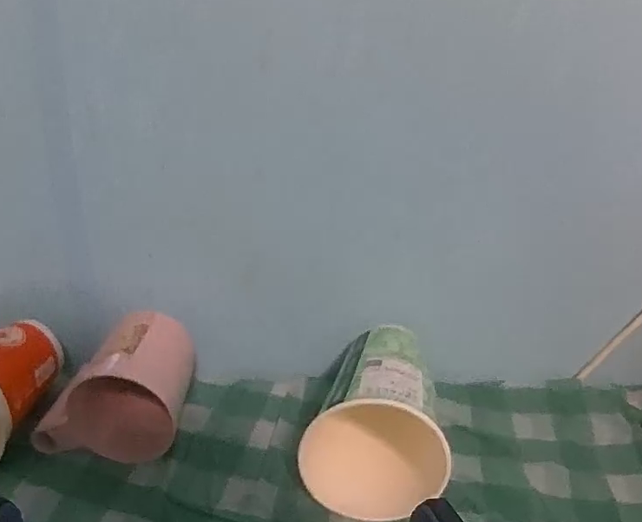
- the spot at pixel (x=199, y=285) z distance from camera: 40 cm.
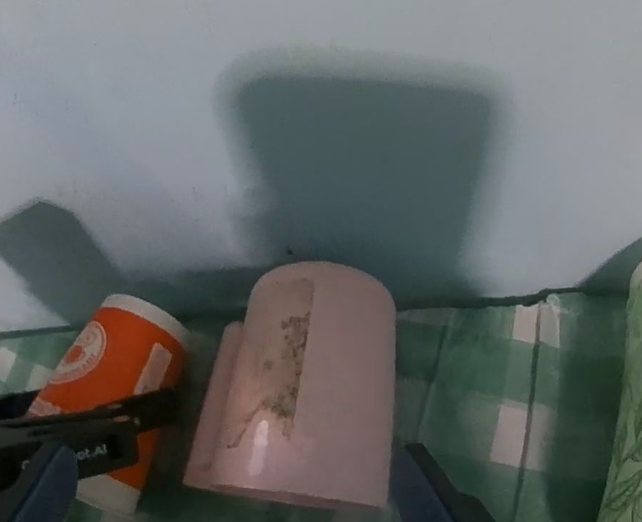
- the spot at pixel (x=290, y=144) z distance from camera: 16 cm.
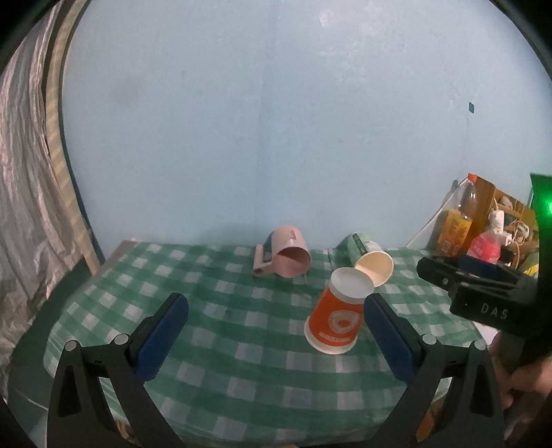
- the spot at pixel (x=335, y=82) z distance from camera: 33 cm.
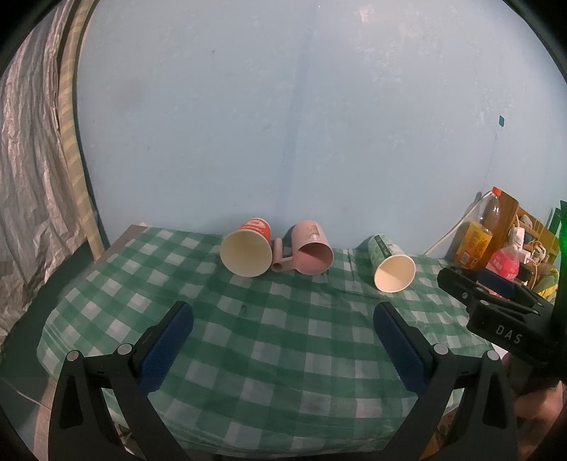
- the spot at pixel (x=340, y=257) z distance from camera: 47 cm.
